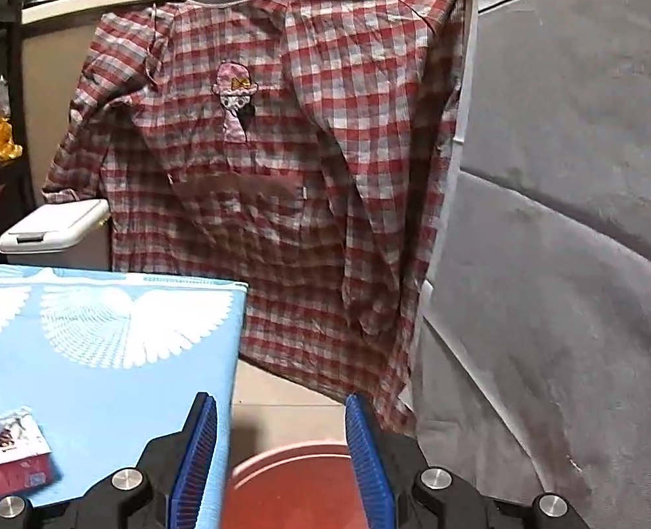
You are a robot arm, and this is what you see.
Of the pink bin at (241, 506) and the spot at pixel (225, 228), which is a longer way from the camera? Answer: the spot at pixel (225, 228)
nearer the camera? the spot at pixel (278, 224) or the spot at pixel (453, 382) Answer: the spot at pixel (453, 382)
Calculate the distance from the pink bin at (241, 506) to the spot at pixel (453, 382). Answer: 0.261 meters
